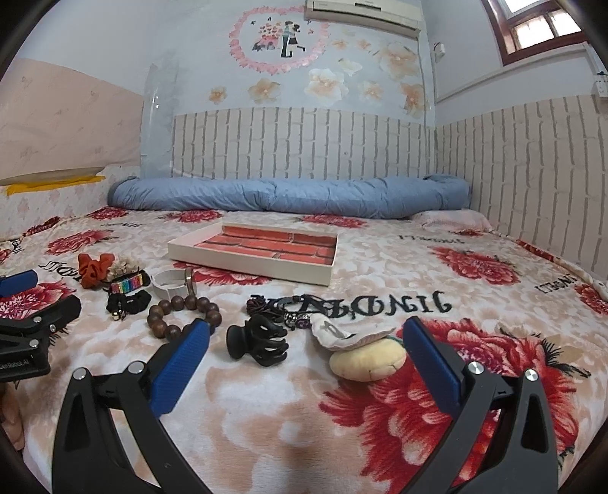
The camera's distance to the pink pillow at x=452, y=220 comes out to 91.3cm.
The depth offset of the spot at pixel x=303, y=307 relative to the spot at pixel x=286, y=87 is -94.6cm.
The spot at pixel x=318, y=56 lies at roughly 118.1cm from the camera.
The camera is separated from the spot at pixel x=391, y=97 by 126.8cm.
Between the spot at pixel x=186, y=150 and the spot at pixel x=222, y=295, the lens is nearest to the spot at pixel x=222, y=295.
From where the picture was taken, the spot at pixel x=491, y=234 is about 82.6cm away.
